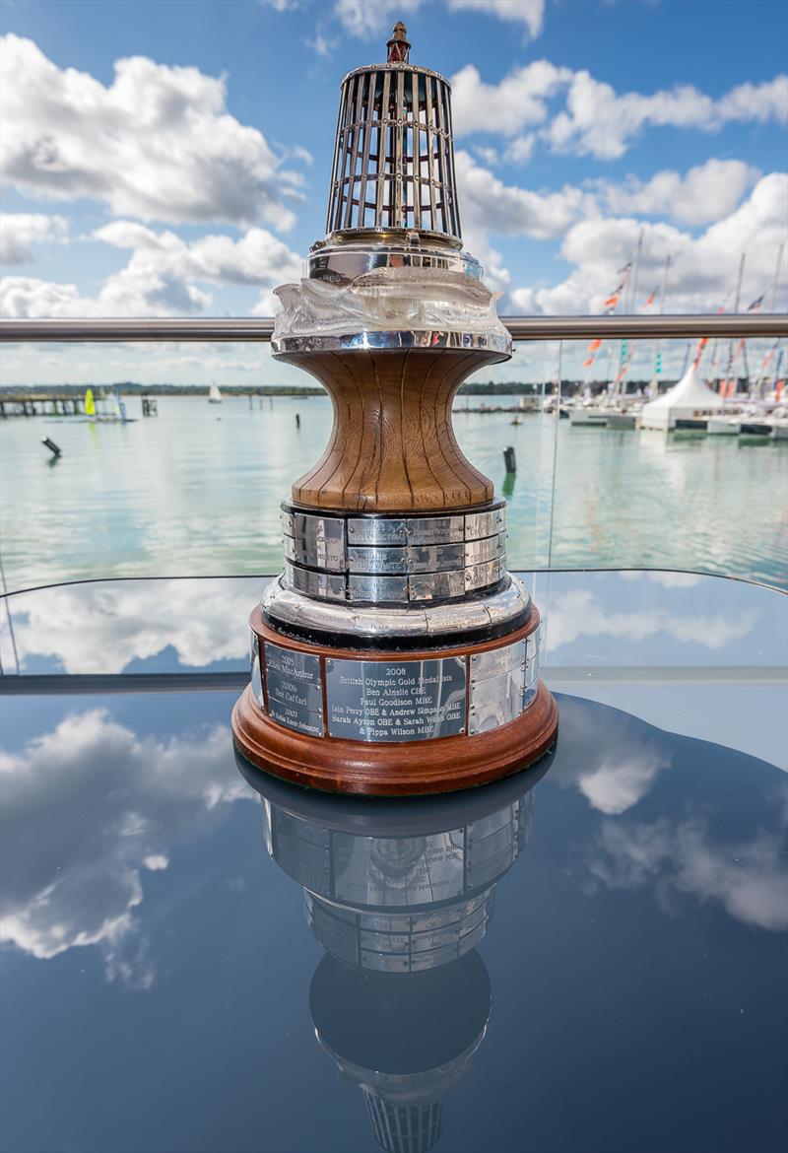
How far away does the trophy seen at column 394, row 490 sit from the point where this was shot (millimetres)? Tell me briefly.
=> The depth is 604 millimetres.
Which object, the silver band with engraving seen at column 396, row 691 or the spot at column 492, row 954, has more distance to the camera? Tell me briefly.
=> That would be the silver band with engraving seen at column 396, row 691.
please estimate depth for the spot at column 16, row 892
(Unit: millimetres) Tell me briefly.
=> Close to 477 millimetres.
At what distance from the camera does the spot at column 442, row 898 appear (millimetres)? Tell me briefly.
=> Maybe 474 millimetres.
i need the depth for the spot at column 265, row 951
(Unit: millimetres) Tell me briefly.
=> 431 millimetres or so.
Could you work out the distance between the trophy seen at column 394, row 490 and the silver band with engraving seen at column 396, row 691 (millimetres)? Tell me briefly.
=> I get 155 millimetres.
